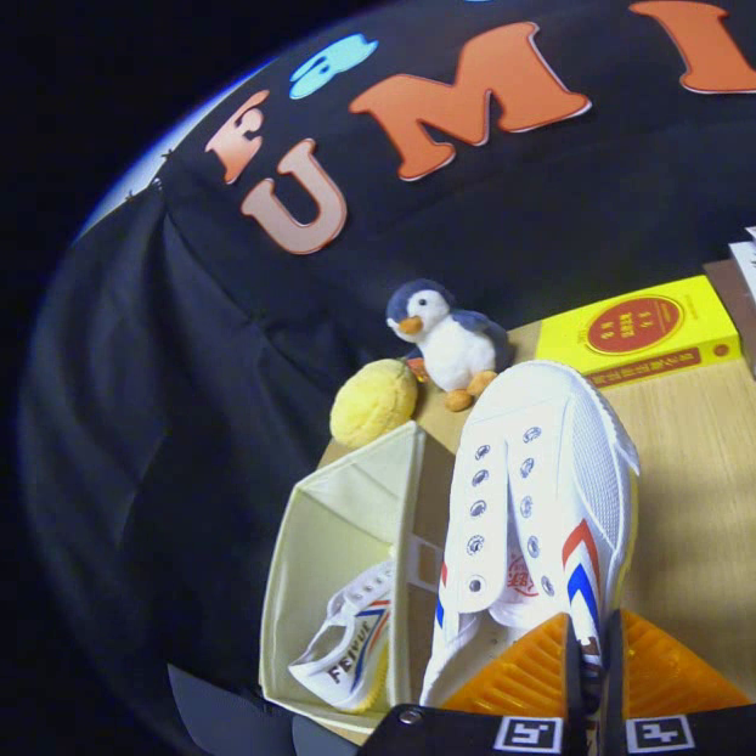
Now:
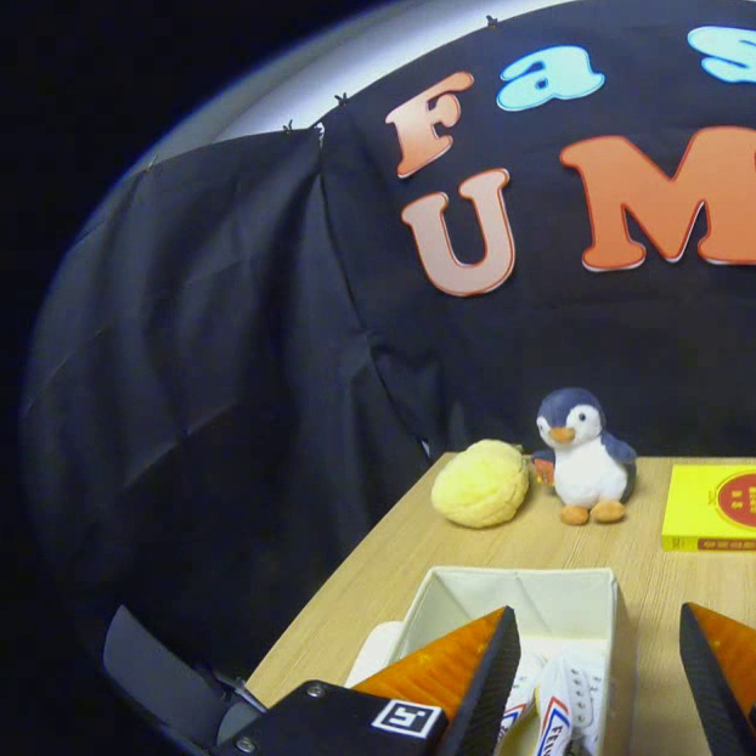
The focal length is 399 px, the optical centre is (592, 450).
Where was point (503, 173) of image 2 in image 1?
[308, 141]
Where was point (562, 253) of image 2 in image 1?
[381, 179]
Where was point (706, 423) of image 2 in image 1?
[579, 280]
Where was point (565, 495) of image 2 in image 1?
[441, 383]
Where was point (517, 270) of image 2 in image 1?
[350, 209]
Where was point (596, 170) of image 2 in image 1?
[384, 106]
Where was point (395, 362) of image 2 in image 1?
[290, 334]
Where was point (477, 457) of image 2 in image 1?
[356, 380]
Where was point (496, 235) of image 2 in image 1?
[321, 189]
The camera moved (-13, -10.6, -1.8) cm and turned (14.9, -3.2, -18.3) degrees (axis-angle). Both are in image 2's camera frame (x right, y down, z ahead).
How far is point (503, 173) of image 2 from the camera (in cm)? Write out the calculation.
Match in image 1: (308, 141)
Lens distortion: too large to triangulate
Depth by eye ≈ 60.8 cm
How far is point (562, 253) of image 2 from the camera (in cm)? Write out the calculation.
Match in image 1: (381, 179)
Lens distortion: too large to triangulate
Depth by eye ≈ 69.7 cm
